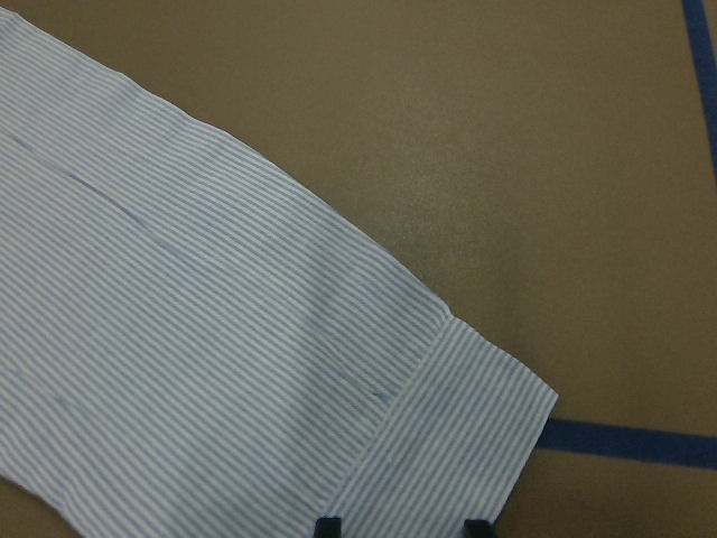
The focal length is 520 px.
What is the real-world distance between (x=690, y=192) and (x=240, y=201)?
177 millimetres

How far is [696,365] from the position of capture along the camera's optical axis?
0.175 m

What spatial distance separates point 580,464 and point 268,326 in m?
0.112

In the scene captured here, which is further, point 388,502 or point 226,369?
point 226,369

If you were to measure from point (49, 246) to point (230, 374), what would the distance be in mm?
92

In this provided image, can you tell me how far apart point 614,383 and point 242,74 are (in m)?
0.198

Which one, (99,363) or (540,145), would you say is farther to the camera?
(540,145)

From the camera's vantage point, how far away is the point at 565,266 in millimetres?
191

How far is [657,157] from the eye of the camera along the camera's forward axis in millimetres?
210

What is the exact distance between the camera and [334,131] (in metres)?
0.221

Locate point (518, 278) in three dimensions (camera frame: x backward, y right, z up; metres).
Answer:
(-0.190, 0.058, -0.004)

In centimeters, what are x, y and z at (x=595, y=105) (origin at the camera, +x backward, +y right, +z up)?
(-22.2, 10.1, 6.9)

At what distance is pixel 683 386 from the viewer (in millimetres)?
172

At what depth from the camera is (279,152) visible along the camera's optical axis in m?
0.217

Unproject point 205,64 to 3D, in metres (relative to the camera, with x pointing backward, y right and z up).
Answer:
(-0.240, -0.071, 0.094)

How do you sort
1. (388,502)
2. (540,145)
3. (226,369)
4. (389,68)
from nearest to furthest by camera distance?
(388,502)
(226,369)
(540,145)
(389,68)

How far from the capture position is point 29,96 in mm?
235

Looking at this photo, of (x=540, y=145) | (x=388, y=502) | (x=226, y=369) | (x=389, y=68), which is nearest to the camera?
(x=388, y=502)

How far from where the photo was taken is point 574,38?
239mm

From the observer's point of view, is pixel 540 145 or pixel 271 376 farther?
pixel 540 145

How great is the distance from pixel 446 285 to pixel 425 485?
6.9 cm

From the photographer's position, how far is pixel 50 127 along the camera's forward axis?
0.744 feet

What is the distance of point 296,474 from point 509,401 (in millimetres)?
72
